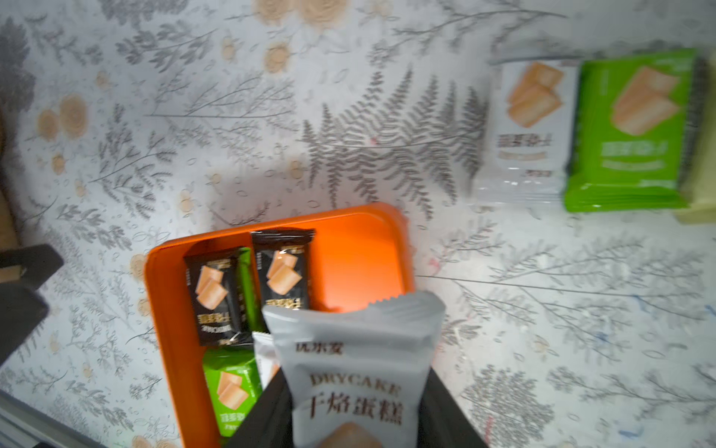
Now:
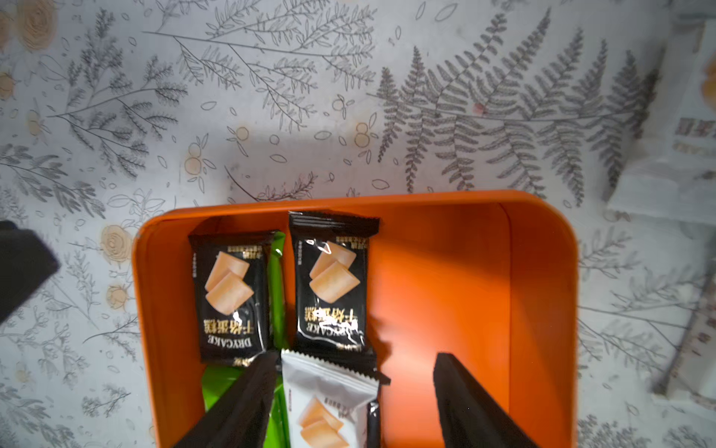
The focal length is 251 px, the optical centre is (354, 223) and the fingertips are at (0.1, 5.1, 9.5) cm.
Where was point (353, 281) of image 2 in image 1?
[297, 277]
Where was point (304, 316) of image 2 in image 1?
[266, 306]
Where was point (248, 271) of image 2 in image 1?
[223, 277]
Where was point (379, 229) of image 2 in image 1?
[314, 236]
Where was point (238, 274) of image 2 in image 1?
[216, 280]
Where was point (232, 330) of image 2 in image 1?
[217, 320]
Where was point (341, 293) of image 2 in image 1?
[289, 286]
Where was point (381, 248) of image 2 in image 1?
[319, 250]
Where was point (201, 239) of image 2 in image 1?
[192, 258]
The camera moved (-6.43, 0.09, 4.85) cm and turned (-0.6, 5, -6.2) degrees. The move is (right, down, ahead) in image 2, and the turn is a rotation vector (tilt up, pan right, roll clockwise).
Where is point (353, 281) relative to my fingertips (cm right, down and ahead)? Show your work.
Match in image 1: (297, 277)
Lens distortion: small
With the camera's turn undone = (297, 277) rotated by (0.6, -5, 6.2) degrees = (268, 268)
Parallax in x = 268 - 353 = -85 px
Pixels from centre = 268 - 354 = -86 px
Depth = (focal length * move right - pixels from centre * move ahead) / parallax = (251 * (-6.43) - (-86) * 4.85) / (-85) = (-1613.93 - (-417.1)) / (-85) = -1196.83 / (-85) = 14.1 cm
Right of the camera ≈ 0.0 cm
Down from the camera ≈ 3.0 cm
From the fingertips = (right, down, depth) - fingertips = (0.0, 3.0, 14.1) - (0.1, 5.1, 9.5) = (-0.1, -2.1, 4.6) cm
Between the fingers? no
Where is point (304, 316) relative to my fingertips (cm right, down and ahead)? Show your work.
Match in image 1: (266, 306)
Lens distortion: small
With the camera's turn undone = (266, 306) rotated by (0.6, -5, 6.2) degrees = (232, 295)
Parallax in x = 232 - 304 = -72 px
Pixels from centre = 232 - 354 = -122 px
Depth = (focal length * move right - pixels from centre * move ahead) / parallax = (251 * (-6.43) - (-122) * 4.85) / (-72) = (-1613.93 - (-591.7)) / (-72) = -1022.23 / (-72) = 14.2 cm
Right of the camera ≈ -2.8 cm
Down from the camera ≈ 4.9 cm
From the fingertips = (right, down, depth) - fingertips = (-2.8, 4.9, 14.2) - (0.1, 5.1, 9.5) = (-2.9, -0.2, 4.7) cm
Between the fingers? no
